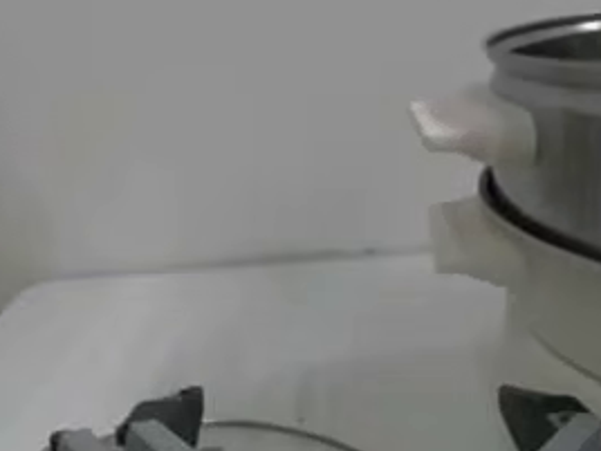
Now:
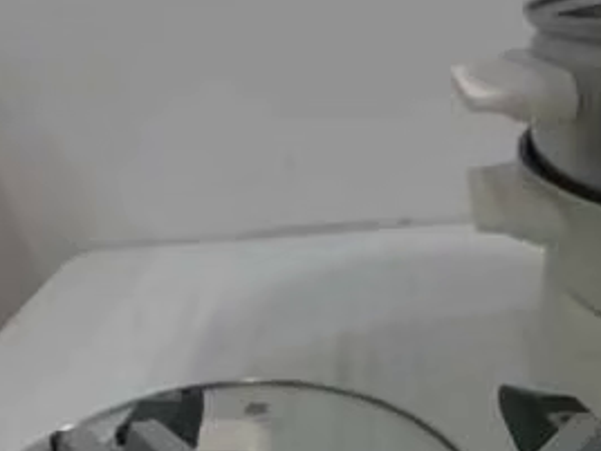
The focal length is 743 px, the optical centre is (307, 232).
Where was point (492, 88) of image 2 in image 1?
[449, 127]
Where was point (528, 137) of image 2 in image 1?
[489, 176]
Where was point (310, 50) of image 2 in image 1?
[273, 78]
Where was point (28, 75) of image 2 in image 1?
out of view
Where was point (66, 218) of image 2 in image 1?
[22, 247]
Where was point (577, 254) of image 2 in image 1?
[538, 297]
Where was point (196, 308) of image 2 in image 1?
[154, 342]
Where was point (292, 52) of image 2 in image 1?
[255, 80]
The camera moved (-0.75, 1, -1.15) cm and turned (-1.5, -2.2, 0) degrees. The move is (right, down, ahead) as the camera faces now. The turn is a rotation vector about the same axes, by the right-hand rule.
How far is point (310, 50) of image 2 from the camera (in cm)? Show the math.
Same point in image 1: (273, 78)
Lens distortion: small
Without the rotation = (273, 78) rotated by (1.5, 2.2, 0) degrees = (301, 58)
Parallax in x = 301 - 310 = -9 px, too small to triangulate
Depth ≈ 66.3 cm
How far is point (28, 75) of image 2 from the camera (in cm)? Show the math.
Same point in image 1: out of view, so can't triangulate
Depth ≈ 68.9 cm
